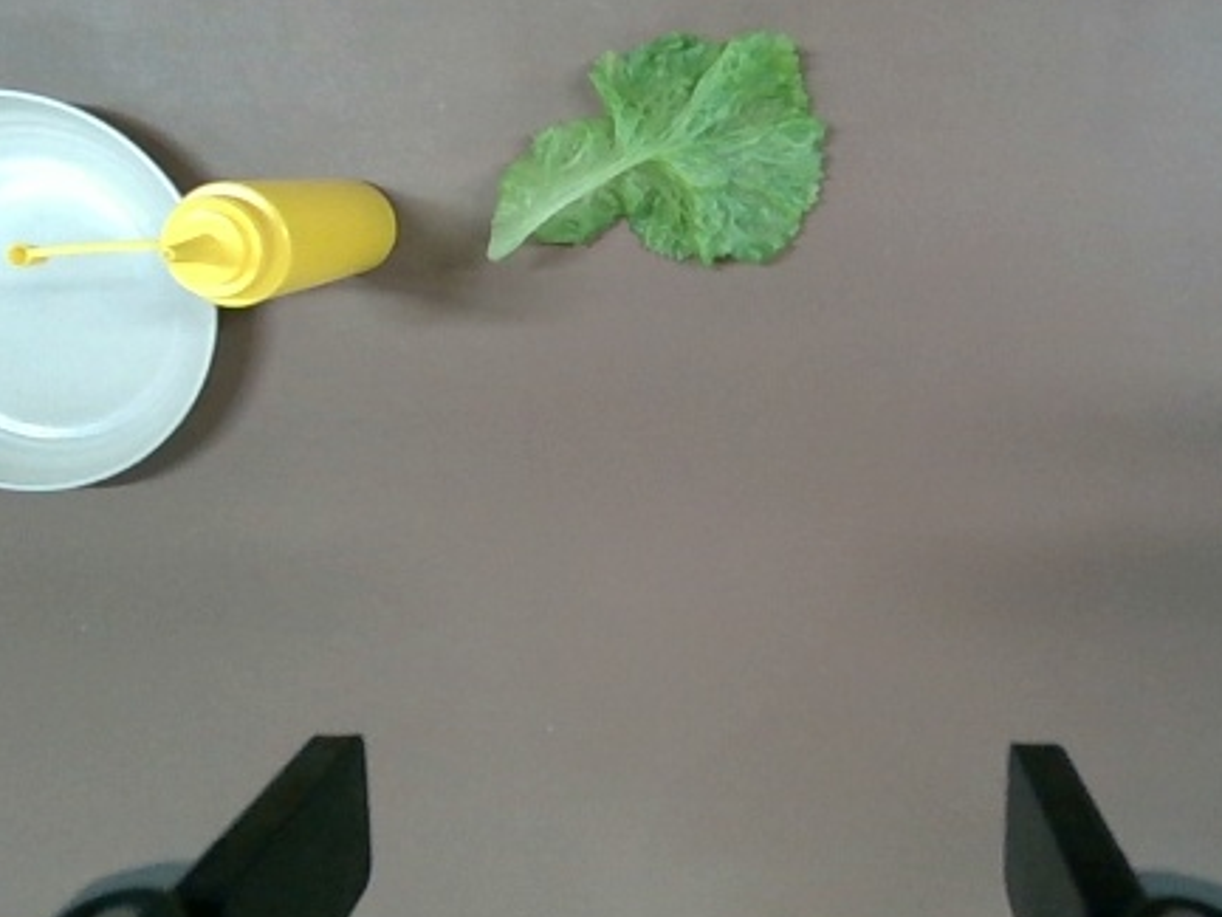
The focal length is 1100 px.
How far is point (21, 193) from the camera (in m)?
0.542
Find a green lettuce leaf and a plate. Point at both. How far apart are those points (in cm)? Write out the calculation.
Green lettuce leaf: at (701, 153), depth ≈ 52.4 cm
Plate: at (23, 379), depth ≈ 55.7 cm
Offset in the image plane ≈ 36.7 cm
Depth offset = 55.7 - 52.4 = 3.3 cm
Total distance = √(offset in the image plane² + depth offset²) = √(36.7² + 3.3²) = 36.8 cm
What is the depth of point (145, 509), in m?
0.575
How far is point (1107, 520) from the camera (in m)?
0.577
